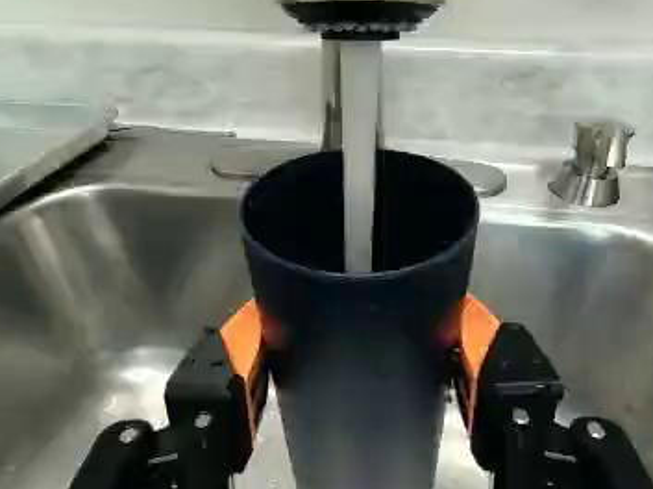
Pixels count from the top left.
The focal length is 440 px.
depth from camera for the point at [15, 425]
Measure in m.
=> 0.379
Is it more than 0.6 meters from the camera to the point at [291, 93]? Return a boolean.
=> False
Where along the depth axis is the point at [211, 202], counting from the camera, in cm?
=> 37.2
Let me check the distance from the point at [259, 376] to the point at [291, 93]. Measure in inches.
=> 13.3
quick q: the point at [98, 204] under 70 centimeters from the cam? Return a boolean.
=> True
